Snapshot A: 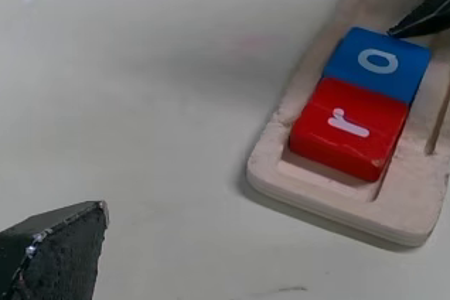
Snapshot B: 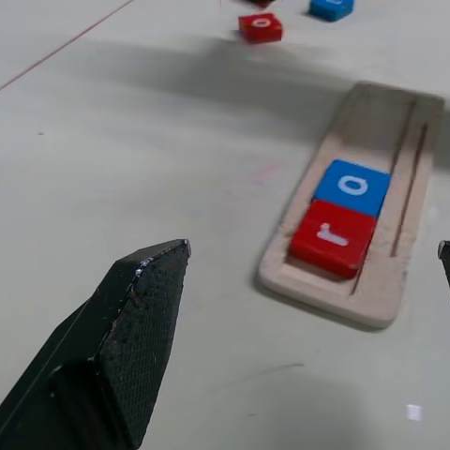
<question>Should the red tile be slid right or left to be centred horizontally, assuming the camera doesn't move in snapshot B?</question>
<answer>left</answer>
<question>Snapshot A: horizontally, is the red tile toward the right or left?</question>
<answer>right</answer>
